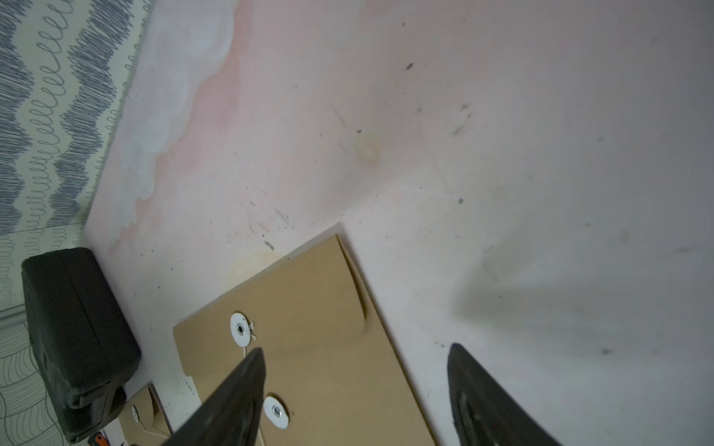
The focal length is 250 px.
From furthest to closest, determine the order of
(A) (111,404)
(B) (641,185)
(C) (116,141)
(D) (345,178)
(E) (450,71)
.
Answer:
(A) (111,404) > (C) (116,141) > (D) (345,178) > (E) (450,71) > (B) (641,185)

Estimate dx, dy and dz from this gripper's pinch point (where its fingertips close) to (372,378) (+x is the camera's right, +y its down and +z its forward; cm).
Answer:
(0.9, 3.1, 4.2)

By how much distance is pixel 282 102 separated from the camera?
0.456ft

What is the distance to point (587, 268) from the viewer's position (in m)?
0.083

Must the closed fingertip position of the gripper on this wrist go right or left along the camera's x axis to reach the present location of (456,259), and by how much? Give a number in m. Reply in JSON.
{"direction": "right", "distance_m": 0.042}

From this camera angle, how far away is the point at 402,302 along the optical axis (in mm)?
120

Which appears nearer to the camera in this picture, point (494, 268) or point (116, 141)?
point (494, 268)

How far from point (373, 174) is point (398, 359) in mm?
88

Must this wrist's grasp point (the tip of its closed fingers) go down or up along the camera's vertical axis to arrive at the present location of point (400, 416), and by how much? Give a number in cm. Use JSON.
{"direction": "down", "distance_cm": 4.6}

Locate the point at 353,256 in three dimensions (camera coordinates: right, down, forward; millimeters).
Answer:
(0, 19, 131)

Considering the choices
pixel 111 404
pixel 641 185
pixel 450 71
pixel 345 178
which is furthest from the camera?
pixel 111 404

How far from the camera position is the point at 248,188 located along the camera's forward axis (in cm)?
16.6

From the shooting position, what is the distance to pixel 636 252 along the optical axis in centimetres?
7.6

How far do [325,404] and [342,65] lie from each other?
18.4 cm

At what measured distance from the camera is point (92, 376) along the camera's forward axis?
11.44 inches

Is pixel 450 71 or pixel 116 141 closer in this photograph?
pixel 450 71

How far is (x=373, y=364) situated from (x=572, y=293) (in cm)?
9.5

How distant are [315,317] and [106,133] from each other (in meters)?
0.350

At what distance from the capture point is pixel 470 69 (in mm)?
91

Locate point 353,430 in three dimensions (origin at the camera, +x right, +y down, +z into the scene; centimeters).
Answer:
(0.0, 11.9, 15.1)

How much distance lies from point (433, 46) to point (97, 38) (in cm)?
29.3

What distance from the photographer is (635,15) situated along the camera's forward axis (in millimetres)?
69

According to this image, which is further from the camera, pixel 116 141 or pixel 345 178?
pixel 116 141

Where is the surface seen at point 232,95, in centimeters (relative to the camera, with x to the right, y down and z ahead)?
(-7.7, -7.3, 15.9)

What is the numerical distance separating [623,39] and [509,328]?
0.093 meters

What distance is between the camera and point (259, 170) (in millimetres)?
157

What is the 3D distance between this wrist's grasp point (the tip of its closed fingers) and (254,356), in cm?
3.7
